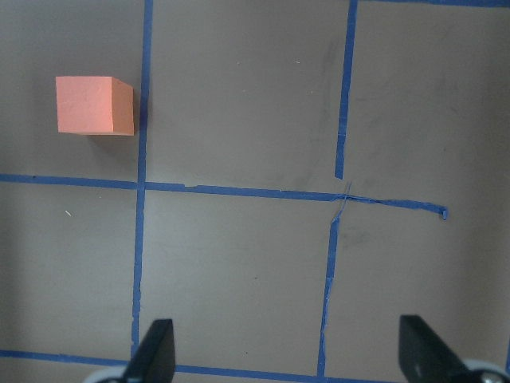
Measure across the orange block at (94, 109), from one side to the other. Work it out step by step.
True size: about 6.0 cm
Opposite edges: (94, 76), (94, 134)
Size in the image = 134 - 76 = 58 px
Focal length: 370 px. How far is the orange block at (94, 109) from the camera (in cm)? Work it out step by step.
Distance from the camera = focal length * true size / size in the image = 370 * 6.0 / 58 = 38.3 cm
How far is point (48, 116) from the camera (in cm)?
45.2
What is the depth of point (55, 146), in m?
0.456
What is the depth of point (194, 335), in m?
0.473
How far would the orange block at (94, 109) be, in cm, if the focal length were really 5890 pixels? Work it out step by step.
Distance from the camera = focal length * true size / size in the image = 5890 * 6.0 / 58 = 609.3 cm
